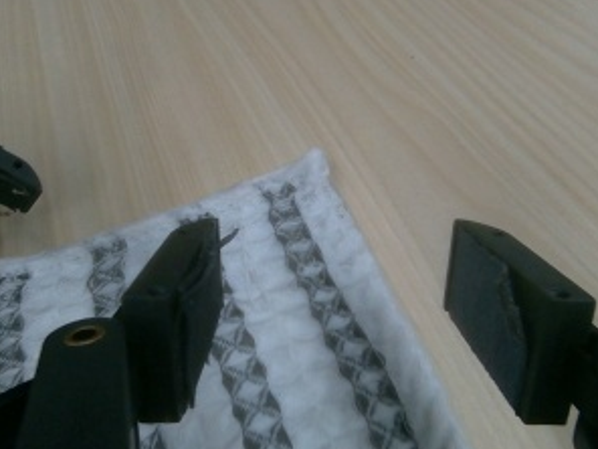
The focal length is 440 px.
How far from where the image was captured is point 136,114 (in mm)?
206

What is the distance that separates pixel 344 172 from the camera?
18.0 cm

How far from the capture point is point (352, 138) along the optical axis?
19.0 centimetres

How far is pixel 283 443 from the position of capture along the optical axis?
13.0cm

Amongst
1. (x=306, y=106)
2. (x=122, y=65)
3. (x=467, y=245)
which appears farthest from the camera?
(x=122, y=65)

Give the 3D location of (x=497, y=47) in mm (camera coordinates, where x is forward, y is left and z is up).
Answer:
(213, -97, 86)

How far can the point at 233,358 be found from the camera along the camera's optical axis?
0.468 feet

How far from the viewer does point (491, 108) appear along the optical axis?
0.635 feet

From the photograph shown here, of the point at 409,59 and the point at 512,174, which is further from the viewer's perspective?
the point at 409,59

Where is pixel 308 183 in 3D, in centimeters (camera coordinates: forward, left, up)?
(17.7, -0.4, 1.7)

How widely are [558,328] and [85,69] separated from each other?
0.237 metres

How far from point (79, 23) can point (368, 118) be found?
0.582ft

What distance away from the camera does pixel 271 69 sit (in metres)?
0.215

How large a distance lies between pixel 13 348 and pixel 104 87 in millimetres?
130

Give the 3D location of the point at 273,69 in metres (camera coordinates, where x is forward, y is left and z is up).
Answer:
(0.215, 0.012, 0.076)

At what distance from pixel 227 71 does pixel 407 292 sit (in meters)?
0.139

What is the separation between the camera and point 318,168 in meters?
0.179

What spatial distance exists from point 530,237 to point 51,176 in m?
0.196

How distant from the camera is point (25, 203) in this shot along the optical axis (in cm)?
16.1

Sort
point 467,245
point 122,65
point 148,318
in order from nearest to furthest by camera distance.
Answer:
1. point 148,318
2. point 467,245
3. point 122,65

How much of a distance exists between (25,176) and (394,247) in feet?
0.444

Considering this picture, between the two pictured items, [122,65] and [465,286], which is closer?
[465,286]
